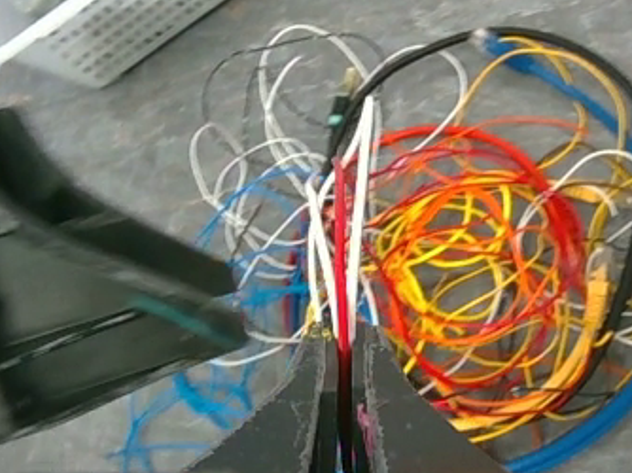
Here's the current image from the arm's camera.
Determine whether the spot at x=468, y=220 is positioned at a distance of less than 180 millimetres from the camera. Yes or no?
No
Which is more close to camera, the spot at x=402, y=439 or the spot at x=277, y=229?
The spot at x=402, y=439
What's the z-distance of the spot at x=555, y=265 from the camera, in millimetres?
395 millimetres
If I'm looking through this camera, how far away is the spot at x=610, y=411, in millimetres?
345 millimetres
